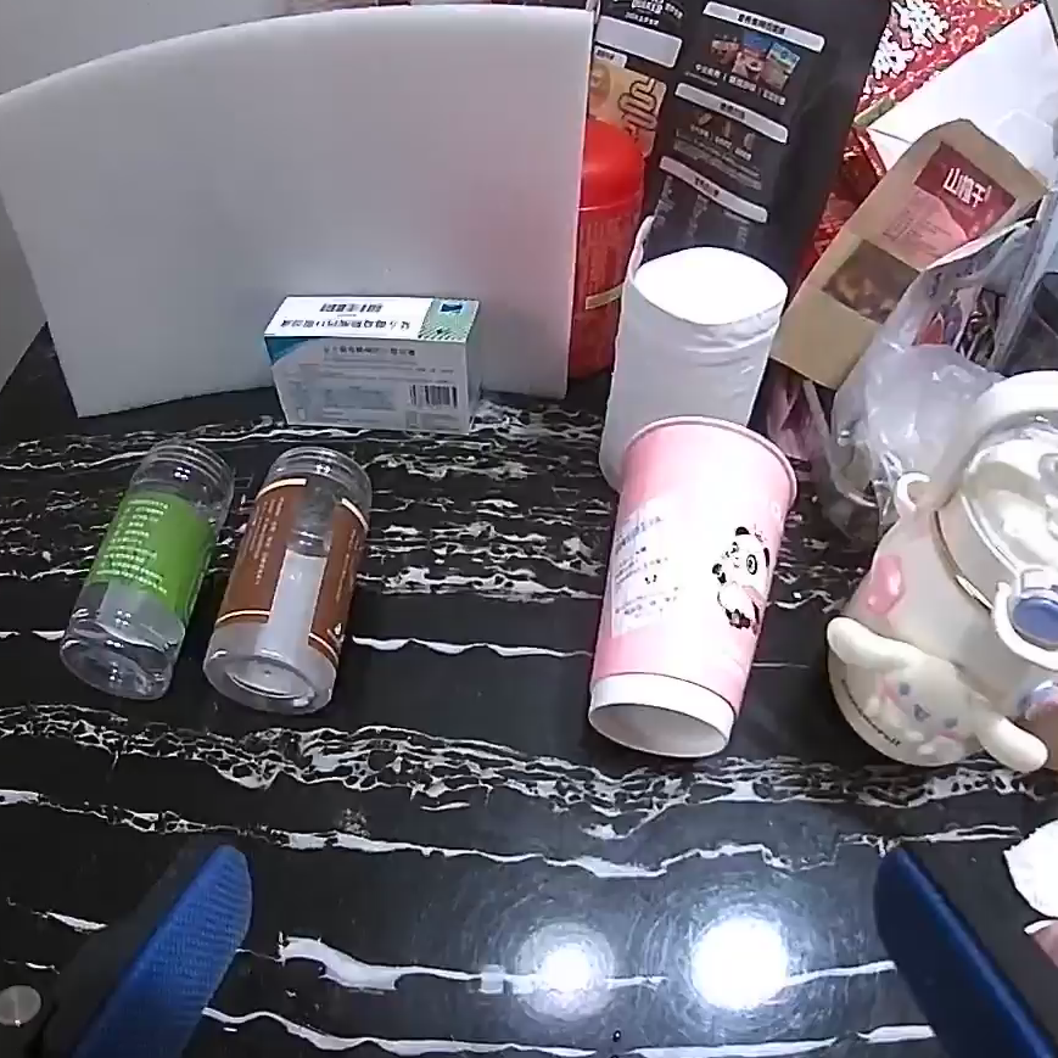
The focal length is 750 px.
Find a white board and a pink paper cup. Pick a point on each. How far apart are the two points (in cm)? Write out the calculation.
White board: at (197, 179), depth ≈ 32.6 cm
Pink paper cup: at (704, 492), depth ≈ 32.4 cm
Difference across the image ≈ 32.4 cm
Depth difference = 32.6 − 32.4 = 0.2 cm
Distance = √(difference across the image² + depth difference²) = √(32.4² + 0.2²) = 32.4 cm
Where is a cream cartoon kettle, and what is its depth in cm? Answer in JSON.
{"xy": [1002, 564], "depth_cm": 22.7}
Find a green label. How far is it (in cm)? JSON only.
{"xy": [156, 547], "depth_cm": 32.6}
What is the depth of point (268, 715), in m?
0.34
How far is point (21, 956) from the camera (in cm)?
26.4
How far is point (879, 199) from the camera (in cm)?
31.5
